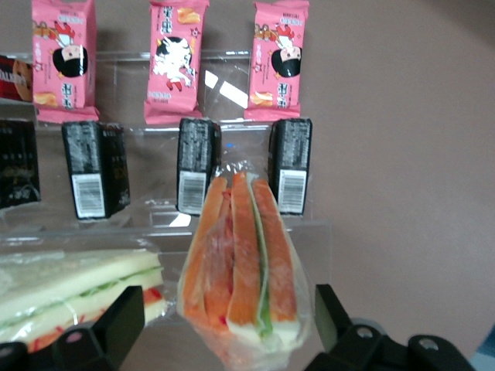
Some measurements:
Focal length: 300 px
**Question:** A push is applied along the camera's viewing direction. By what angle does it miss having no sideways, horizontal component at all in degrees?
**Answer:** 7 deg

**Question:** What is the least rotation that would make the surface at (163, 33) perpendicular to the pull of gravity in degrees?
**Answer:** 3 deg

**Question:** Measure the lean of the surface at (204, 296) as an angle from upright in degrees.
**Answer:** 43 deg

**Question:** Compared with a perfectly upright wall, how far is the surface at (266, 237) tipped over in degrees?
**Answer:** 22 deg

